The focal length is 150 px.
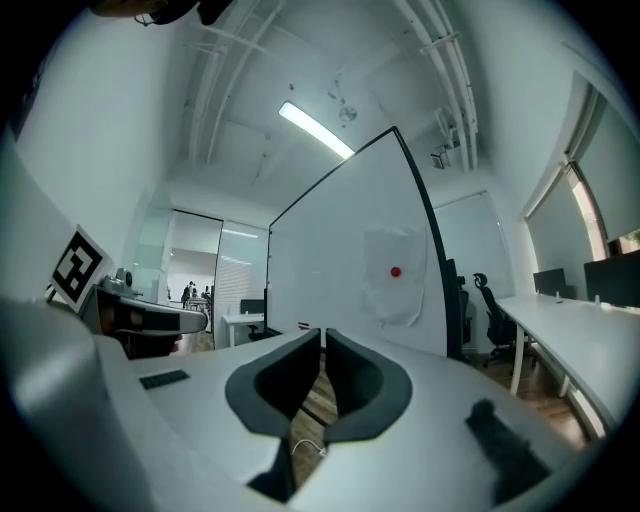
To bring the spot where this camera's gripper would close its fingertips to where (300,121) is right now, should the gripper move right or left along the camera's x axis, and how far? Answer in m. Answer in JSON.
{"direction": "left", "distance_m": 0.244}

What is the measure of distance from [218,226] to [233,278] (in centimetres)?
102.2

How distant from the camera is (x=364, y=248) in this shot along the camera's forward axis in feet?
1.780

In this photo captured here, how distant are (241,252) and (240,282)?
20.96 inches

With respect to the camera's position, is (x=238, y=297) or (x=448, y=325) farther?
(x=238, y=297)

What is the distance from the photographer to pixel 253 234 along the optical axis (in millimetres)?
2699

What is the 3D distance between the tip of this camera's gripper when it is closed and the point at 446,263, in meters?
0.404

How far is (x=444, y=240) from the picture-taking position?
218.9cm

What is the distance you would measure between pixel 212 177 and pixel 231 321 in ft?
9.186

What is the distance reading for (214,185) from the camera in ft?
8.337

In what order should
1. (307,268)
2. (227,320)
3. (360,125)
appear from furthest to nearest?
(360,125), (227,320), (307,268)

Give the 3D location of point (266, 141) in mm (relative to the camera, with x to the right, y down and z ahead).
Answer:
(-1022, -2097, 2295)

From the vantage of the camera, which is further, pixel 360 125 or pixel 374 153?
pixel 360 125

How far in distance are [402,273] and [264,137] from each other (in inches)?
121.57

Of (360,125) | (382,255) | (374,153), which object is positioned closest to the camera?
(382,255)

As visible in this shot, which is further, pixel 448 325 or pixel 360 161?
pixel 360 161

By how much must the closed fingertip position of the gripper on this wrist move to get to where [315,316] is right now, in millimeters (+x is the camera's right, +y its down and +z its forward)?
(-25, 240, 590)

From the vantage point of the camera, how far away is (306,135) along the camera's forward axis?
7.667 feet

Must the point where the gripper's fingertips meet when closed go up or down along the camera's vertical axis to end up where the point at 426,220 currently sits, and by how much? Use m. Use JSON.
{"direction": "up", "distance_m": 0.156}

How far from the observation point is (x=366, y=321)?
491 mm

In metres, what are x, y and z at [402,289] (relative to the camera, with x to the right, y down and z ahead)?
(0.240, 0.101, 0.415)

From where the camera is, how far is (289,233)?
3.334ft

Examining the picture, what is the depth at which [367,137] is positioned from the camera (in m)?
2.398

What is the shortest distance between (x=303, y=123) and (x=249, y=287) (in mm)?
2552

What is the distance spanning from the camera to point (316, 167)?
3131mm

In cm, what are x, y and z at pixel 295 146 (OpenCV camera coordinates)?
(-52.0, -212.8, 254.8)

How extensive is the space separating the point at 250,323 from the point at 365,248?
6.691 ft
